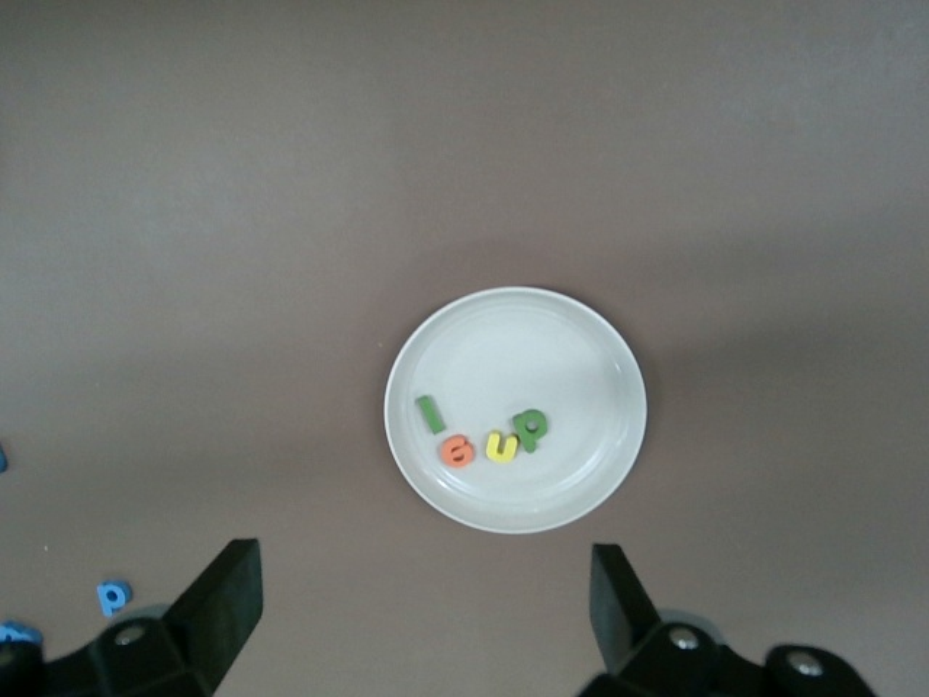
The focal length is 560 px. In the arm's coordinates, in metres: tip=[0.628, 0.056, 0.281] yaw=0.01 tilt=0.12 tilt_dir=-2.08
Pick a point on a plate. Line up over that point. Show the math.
Plate: pixel (504, 352)
Spot straight below the gripper: (472, 348)
Offset right in the picture ~ 0.024 m
Offset up in the picture ~ -0.003 m
Picture right, in the arm's axes = (cos(yaw), sin(yaw)) = (cos(0.01), sin(0.01)) = (1.000, 0.010)
Picture up, in the arm's axes = (-sin(yaw), cos(yaw)) = (-0.010, 1.000)
Move = offset right * picture right + offset up * picture up = 0.024 * (1.000, 0.010) + (-0.003) * (-0.010, 1.000) = (0.024, -0.003) m
Target = tip + move = (0.628, 0.056) + (0.024, -0.003) = (0.652, 0.053) m
Distance to move = sqrt(0.024**2 + (-0.003)**2) = 0.024 m
Lined up before the move (within 0.02 m)? 0.024 >= 0.02, so no
